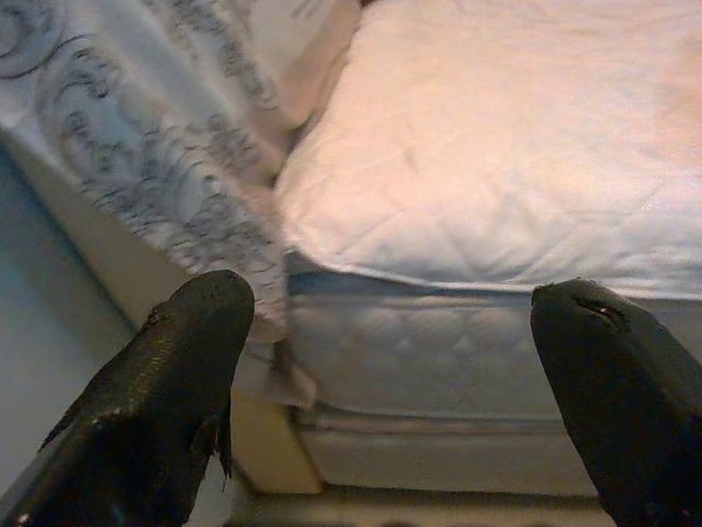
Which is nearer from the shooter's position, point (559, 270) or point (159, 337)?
point (159, 337)

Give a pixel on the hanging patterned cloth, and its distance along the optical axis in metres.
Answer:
[144, 165], 0.359 metres

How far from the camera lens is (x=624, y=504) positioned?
0.232ft

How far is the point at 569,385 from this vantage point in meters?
0.09

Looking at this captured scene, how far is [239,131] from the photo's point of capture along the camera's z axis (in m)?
0.51

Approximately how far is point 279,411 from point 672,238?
509mm

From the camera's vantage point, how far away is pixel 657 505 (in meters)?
0.06

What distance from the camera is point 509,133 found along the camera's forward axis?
59.8cm

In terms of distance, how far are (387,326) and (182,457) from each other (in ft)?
1.48

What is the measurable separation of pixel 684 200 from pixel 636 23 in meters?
0.62

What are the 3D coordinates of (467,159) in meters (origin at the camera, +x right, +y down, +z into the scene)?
(0.142, -0.132, 0.556)

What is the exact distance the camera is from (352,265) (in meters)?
0.47

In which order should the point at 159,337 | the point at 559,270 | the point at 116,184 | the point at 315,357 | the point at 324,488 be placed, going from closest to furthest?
the point at 159,337, the point at 116,184, the point at 559,270, the point at 315,357, the point at 324,488

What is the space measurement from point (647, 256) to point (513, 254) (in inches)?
5.03

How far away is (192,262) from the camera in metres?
0.40

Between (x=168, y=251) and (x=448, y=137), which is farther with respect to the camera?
(x=448, y=137)

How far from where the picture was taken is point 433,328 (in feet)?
1.67

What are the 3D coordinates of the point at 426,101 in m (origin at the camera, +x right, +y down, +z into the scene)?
(0.116, -0.261, 0.713)
